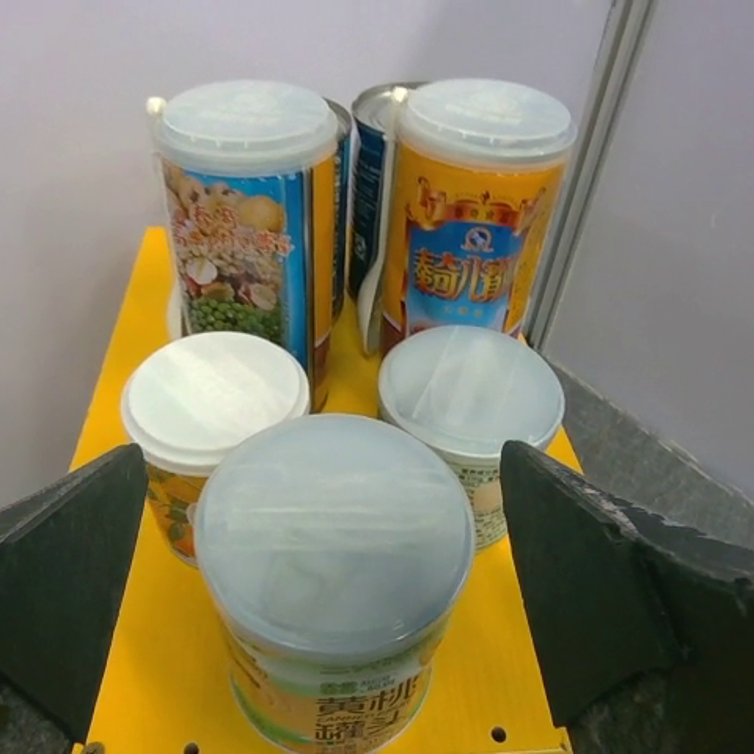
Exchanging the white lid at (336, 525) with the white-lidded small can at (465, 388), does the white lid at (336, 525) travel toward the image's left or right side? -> right
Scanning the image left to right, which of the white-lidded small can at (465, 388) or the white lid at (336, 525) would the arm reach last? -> the white-lidded small can
